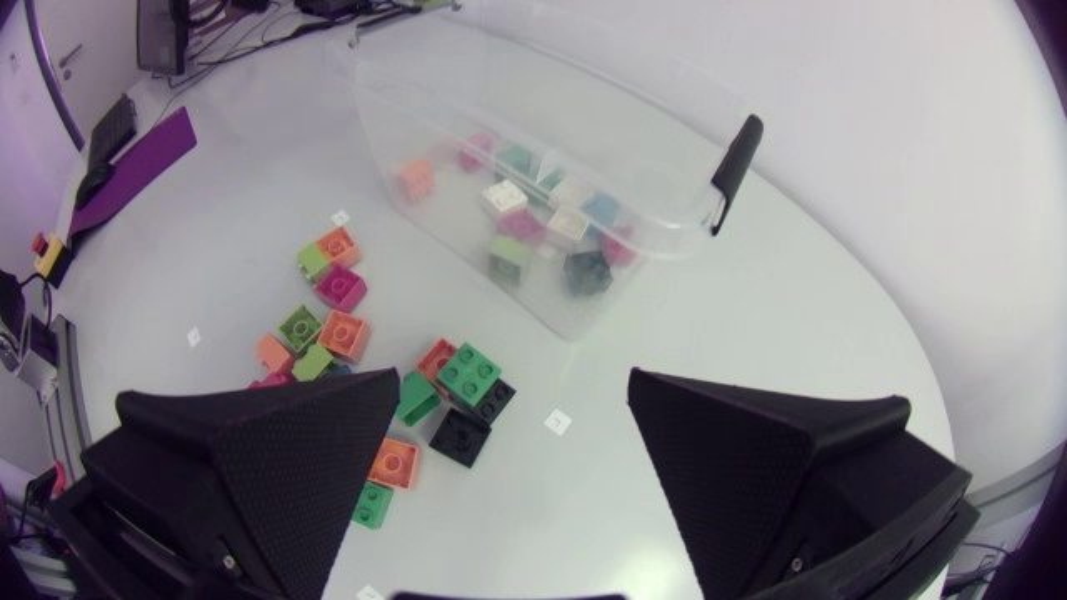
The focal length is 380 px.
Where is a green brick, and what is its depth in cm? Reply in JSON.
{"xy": [469, 374], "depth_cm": 23.7}
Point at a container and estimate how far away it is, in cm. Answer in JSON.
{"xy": [542, 109], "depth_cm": 34.0}
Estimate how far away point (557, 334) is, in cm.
30.3
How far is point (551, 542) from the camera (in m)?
0.216
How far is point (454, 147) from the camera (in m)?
0.205
